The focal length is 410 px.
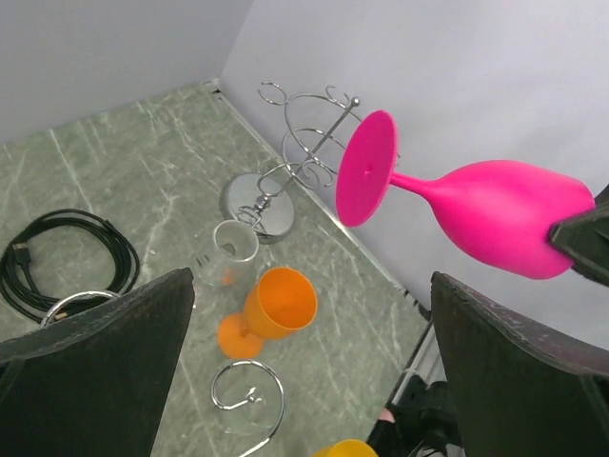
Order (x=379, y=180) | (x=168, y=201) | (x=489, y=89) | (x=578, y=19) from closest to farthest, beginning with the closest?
(x=379, y=180)
(x=578, y=19)
(x=489, y=89)
(x=168, y=201)

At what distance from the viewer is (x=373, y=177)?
0.242 m

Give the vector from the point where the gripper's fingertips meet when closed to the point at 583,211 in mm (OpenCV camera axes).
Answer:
(188, -30, 119)

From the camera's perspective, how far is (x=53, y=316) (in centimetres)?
51.1

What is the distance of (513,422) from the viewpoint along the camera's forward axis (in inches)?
3.18

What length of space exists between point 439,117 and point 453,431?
0.501 meters

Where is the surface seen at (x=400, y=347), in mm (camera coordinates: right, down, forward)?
(186, 231, 784)

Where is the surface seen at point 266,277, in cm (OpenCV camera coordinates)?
(-4.7, 6.3, 53.1)

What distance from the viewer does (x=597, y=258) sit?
10.66 inches

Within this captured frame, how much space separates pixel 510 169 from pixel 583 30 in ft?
1.356

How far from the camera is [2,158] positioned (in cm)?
60.3

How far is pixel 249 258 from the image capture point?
50.5cm

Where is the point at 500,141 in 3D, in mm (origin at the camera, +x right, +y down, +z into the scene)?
(323, -144, 659)

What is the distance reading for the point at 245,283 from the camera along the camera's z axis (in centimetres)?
69.3

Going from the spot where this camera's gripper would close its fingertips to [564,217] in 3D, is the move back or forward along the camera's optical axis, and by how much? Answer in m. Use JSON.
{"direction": "forward", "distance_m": 0.116}

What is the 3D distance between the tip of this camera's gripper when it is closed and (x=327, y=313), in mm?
611

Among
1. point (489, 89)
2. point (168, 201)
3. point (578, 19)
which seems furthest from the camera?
point (168, 201)

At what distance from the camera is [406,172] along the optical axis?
30.83 inches

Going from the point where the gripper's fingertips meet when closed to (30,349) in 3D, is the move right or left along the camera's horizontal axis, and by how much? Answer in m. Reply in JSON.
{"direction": "left", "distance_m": 0.054}

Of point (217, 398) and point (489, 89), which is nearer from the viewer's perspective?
point (217, 398)

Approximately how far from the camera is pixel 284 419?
60.9 centimetres

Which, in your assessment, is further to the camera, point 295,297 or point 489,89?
point 489,89

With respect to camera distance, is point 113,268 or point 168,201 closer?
point 113,268

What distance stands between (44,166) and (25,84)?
0.118m

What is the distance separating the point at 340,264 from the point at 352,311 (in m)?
0.099

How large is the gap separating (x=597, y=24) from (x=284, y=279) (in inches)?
21.14

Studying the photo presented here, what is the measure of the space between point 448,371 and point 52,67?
652 millimetres
